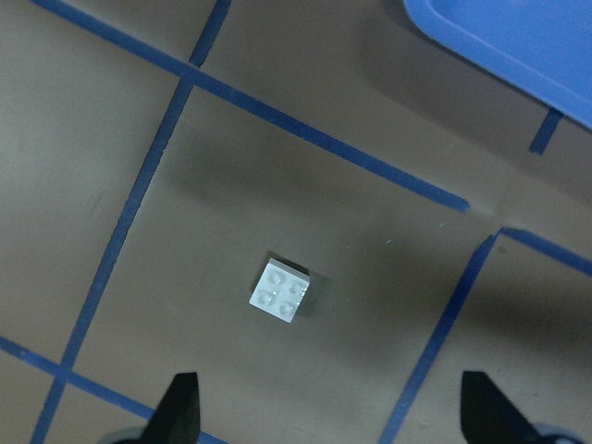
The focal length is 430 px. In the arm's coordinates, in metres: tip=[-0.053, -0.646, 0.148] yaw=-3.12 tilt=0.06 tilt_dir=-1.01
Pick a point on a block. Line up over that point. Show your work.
Block: at (282, 286)
Where the gripper would land: (323, 289)
Gap right in the image ≈ -0.029 m
Gap up in the image ≈ 0.007 m
Image right, in the arm's axes = (cos(yaw), sin(yaw)) = (cos(-3.12), sin(-3.12)) = (-1.000, -0.022)
Image up, in the arm's axes = (-sin(yaw), cos(yaw)) = (0.022, -1.000)
Move = gap right × image right + gap up × image up = -0.029 × (-1.000, -0.022) + 0.007 × (0.022, -1.000) = (0.029, -0.006) m
New position = tip + move = (-0.053, -0.646) + (0.029, -0.006) = (-0.024, -0.652) m
Distance to move = √(0.029² + (-0.006)²) = 0.030 m
Lined up before the move (within 0.02 m)? 0.030 ≥ 0.02, so no
